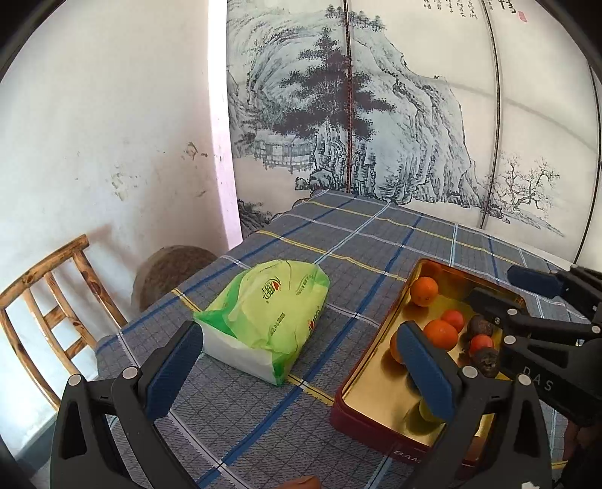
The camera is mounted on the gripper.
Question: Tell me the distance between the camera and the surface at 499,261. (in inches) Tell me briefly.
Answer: I'd estimate 14.3 inches.

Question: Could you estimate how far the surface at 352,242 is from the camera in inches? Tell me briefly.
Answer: The depth is 17.0 inches.

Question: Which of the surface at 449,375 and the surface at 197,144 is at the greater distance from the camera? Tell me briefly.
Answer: The surface at 197,144, by depth.

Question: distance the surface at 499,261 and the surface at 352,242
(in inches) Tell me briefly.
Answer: Straight line: 13.4 inches.

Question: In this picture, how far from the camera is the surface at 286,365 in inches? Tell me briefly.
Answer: Somewhere near 7.3 inches.

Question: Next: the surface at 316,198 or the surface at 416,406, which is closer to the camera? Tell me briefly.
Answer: The surface at 416,406 sits closer.

